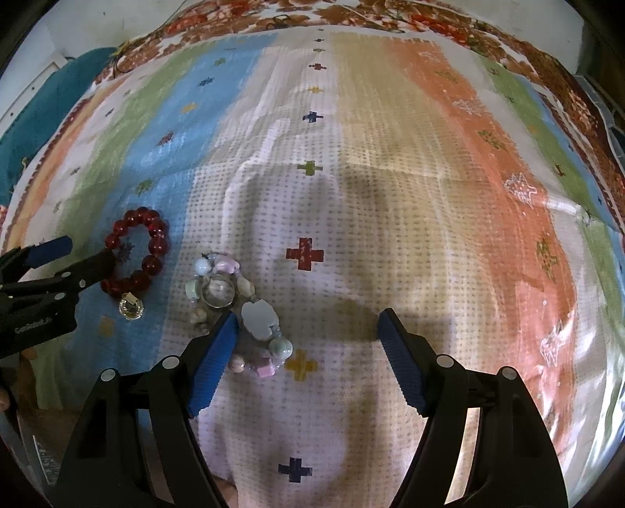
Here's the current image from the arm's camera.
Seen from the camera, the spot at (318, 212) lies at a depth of 13.5 centimetres.
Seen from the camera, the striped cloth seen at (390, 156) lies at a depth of 15.1 centimetres.
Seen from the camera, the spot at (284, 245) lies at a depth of 12.9 centimetres.
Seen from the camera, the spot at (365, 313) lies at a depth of 11.3 centimetres.
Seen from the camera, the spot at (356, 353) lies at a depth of 10.6 centimetres.
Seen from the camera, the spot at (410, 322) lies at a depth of 11.0 centimetres.
